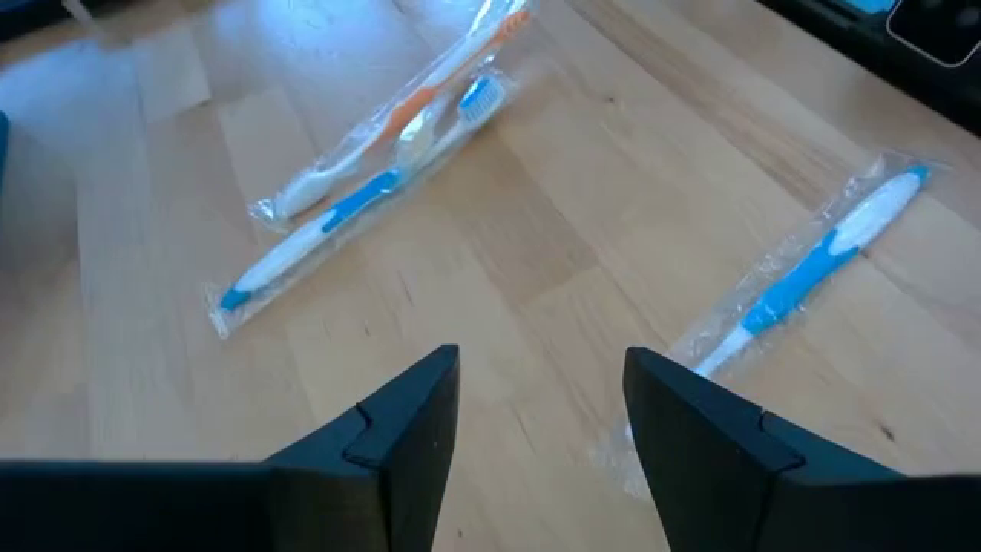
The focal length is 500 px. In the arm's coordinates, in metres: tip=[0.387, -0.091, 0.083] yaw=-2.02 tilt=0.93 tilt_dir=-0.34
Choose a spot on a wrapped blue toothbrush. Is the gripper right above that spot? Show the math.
Wrapped blue toothbrush: pixel (813, 269)
Going straight down, the gripper lands at: (558, 462)
Offset right in the picture ≈ 0.111 m
Offset up in the picture ≈ 0.072 m
Picture right, in the arm's axes = (cos(yaw), sin(yaw)) = (cos(-2.02), sin(-2.02)) = (-0.434, -0.901)
Picture up, in the arm's axes = (-sin(yaw), cos(yaw)) = (0.901, -0.434)
Move = offset right · picture right + offset up · picture up = 0.111 · (-0.434, -0.901) + 0.072 · (0.901, -0.434) = (0.017, -0.131) m
Goal = tip + move = (0.387, -0.091) + (0.017, -0.131) = (0.404, -0.222) m
Distance to move = √(0.017² + (-0.131)²) = 0.132 m
Lined up (within 0.02 m)? 0.132 ≥ 0.02, so no
